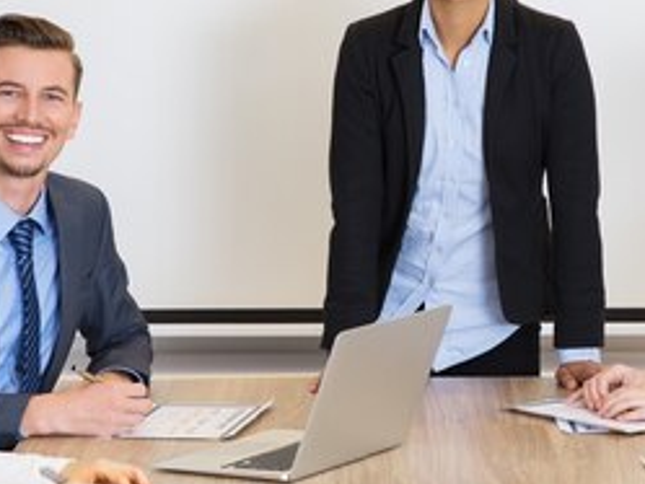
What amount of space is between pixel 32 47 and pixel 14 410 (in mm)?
628

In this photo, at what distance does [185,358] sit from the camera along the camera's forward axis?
411cm

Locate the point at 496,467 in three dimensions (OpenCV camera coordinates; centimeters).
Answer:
(25, 33, 246)

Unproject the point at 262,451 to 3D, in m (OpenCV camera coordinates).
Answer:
(-0.09, 0.31, 2.54)

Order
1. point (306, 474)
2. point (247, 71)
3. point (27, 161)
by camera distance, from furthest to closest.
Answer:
point (247, 71), point (27, 161), point (306, 474)

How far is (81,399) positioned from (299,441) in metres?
0.41

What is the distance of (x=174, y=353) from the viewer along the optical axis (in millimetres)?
4102

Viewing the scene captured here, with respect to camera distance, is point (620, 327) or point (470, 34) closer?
point (470, 34)

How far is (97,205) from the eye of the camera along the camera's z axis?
3.11 metres

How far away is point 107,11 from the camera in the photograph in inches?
155

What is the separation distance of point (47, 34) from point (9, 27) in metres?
0.07

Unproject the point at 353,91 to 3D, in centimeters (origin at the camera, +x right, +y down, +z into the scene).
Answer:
(6, -29, 327)

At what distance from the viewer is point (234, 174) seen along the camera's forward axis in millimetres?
3980

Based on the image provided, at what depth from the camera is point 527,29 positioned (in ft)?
10.7

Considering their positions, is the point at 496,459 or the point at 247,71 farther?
the point at 247,71

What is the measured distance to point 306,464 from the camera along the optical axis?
2.38 metres

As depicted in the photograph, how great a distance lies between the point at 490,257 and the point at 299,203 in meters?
0.78

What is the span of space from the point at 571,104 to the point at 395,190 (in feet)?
1.23

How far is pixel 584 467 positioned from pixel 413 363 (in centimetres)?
29

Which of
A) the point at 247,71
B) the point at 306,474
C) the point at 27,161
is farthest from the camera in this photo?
the point at 247,71

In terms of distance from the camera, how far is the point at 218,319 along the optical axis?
4025 millimetres

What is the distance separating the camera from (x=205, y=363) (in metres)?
4.10

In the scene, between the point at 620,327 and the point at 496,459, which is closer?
the point at 496,459
